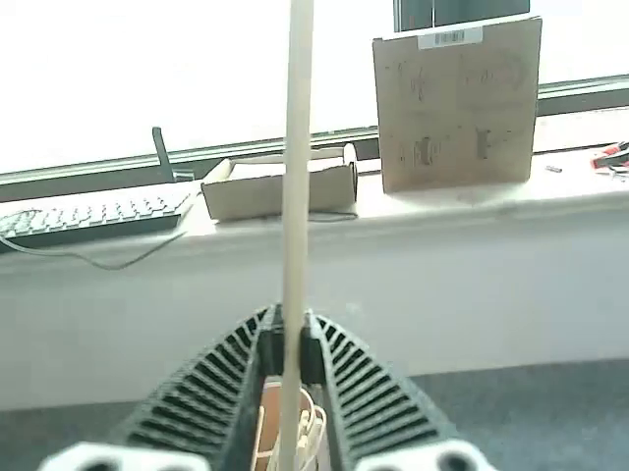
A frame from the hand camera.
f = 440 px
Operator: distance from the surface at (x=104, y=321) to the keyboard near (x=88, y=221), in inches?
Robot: Approximately 5.3 in
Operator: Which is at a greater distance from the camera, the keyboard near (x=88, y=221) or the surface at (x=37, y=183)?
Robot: The surface at (x=37, y=183)
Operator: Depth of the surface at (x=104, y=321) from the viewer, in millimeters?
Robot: Approximately 571 mm
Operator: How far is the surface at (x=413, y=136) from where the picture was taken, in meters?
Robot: Approximately 0.543 m
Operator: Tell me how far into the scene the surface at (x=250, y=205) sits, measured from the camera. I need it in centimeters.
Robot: Approximately 53.0 cm
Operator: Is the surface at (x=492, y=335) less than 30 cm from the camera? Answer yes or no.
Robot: No
